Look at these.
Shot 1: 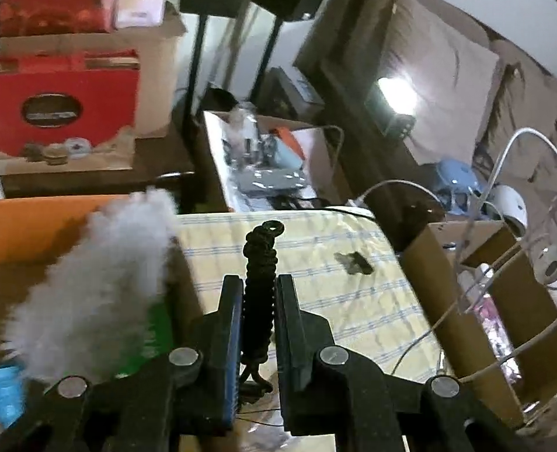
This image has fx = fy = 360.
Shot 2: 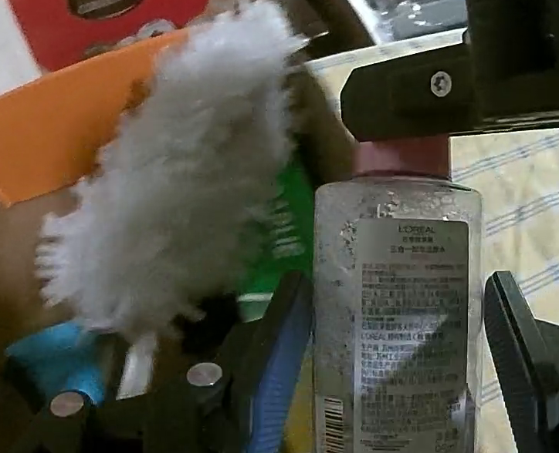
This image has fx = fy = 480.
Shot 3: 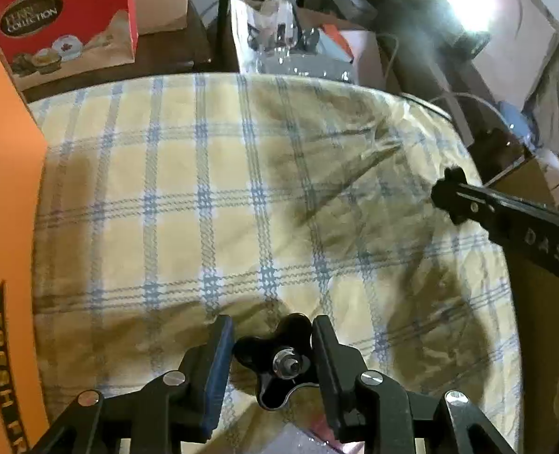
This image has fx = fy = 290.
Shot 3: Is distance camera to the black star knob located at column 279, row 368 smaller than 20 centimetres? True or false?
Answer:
True.
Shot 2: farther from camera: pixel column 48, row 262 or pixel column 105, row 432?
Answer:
pixel column 48, row 262
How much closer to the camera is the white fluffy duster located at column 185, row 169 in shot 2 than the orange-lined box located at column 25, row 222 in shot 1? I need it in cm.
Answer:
6
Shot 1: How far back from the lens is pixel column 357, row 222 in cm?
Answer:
55
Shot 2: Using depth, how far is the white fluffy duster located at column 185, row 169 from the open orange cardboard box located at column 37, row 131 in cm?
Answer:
15
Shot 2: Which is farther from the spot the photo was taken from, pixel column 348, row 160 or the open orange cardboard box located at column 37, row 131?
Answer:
open orange cardboard box located at column 37, row 131
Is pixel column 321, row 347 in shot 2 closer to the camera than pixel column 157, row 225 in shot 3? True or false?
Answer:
True.
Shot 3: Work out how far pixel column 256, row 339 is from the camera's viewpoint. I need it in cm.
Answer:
11
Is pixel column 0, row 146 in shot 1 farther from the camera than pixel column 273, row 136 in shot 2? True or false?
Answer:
True.
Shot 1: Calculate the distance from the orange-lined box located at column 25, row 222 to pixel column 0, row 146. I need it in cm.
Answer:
37
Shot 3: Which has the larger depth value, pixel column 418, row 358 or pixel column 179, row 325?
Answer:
pixel column 418, row 358
